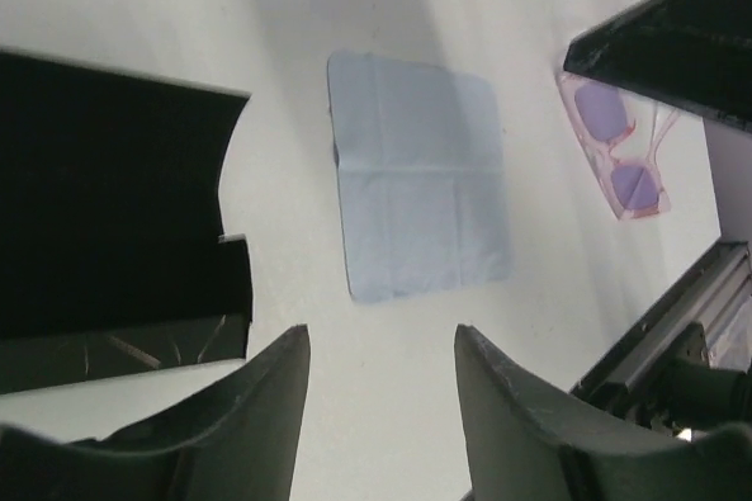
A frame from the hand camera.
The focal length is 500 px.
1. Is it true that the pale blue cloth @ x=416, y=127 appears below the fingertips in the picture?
No.
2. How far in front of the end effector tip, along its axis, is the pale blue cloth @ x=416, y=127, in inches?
6.7 inches along the approach axis.
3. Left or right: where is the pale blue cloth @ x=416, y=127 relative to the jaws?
Right, as far as I can tell.
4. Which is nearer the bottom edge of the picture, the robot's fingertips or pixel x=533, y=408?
Pixel x=533, y=408 is closer to the bottom edge than the robot's fingertips.
